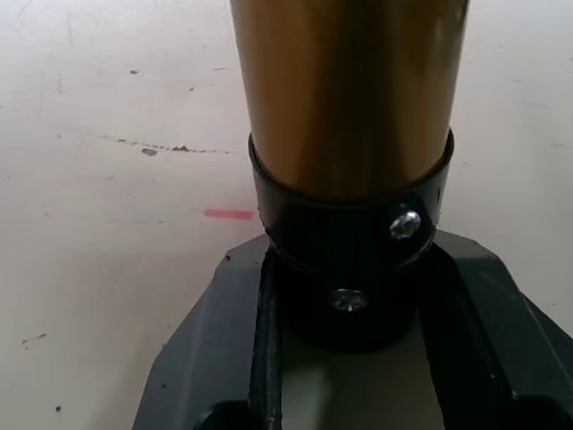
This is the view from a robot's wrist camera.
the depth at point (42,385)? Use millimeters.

95 millimeters

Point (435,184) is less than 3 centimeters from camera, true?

no

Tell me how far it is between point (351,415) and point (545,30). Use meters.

0.164 meters

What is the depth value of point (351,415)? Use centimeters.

9.0 centimeters

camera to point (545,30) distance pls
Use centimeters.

18.3 centimeters

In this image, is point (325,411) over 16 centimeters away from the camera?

no

